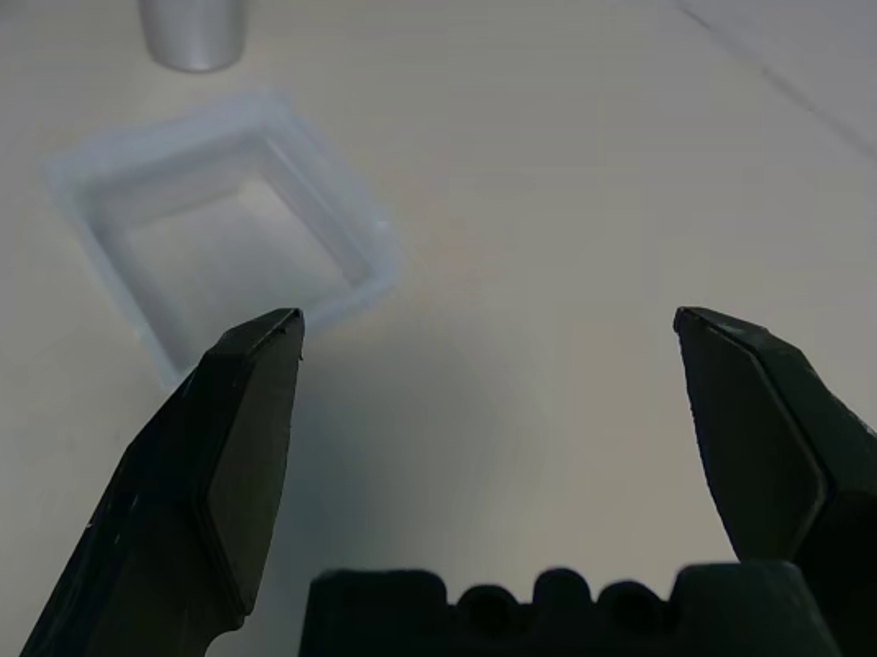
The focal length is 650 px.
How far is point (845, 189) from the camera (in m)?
0.39
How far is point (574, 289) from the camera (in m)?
0.31
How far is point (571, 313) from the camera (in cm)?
29.9
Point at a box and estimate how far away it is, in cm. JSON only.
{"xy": [227, 230], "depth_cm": 29.0}
